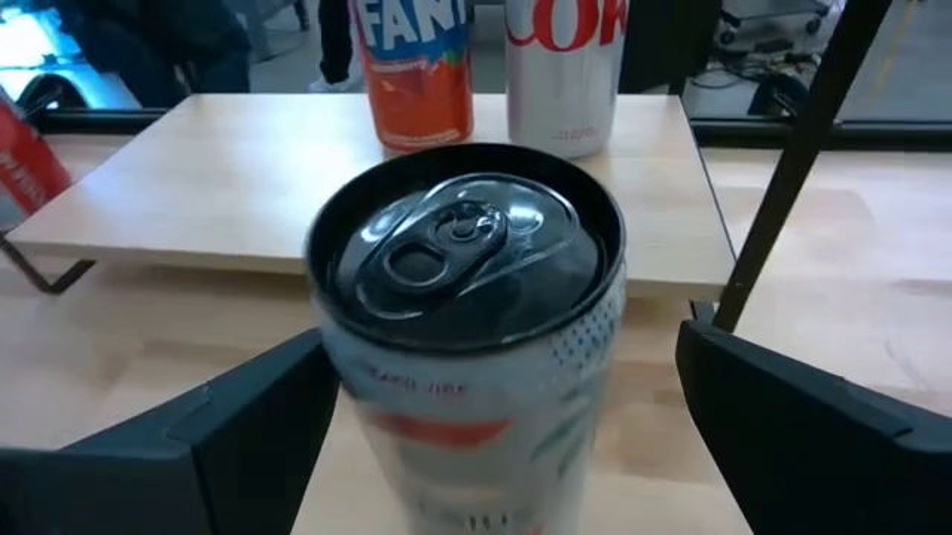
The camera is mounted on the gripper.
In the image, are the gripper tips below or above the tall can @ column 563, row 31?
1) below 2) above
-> 1
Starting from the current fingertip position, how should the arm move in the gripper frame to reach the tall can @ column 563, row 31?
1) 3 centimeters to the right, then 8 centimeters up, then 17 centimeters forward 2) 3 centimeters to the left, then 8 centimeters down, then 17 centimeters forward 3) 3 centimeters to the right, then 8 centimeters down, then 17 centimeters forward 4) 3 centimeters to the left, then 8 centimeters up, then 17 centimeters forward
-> 1
